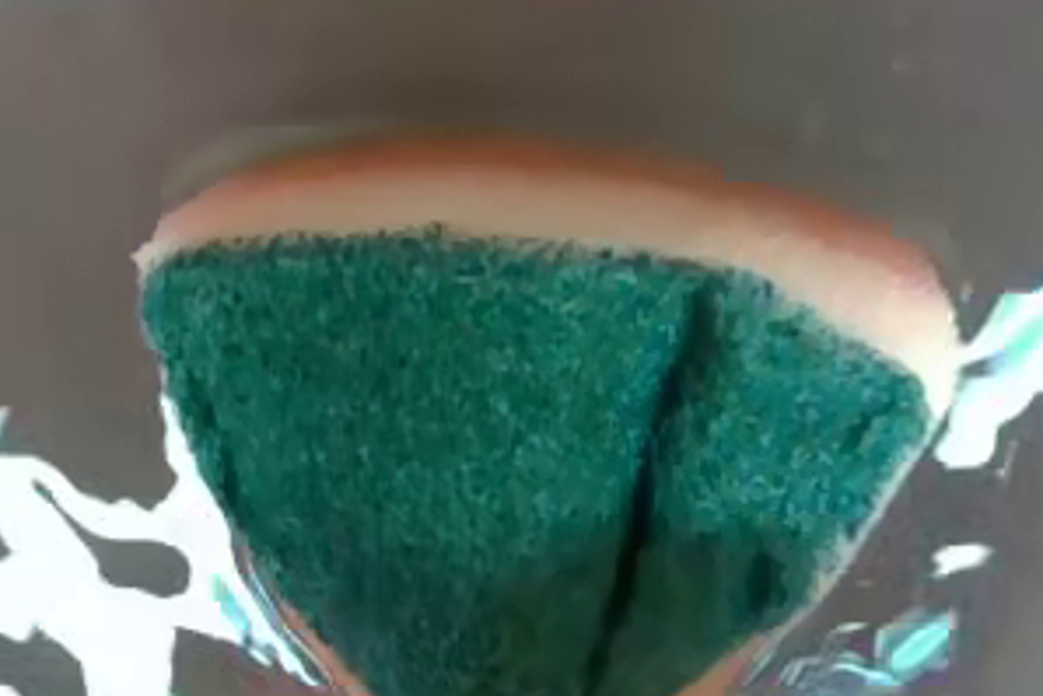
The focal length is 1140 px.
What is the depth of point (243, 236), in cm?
8.2
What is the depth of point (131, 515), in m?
0.096
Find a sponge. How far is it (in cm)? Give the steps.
Position in the image: (558, 372)
Endpoints: (208, 190), (754, 634)
Size in pixels = √((754 - 208)² + (634 - 190)²) = 704 px
Real size ≈ 5.3 cm
Distance from the camera = focal length · real size / size in pixels = 1140 · 5.3 / 704 = 8.6 cm
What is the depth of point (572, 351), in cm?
7.8
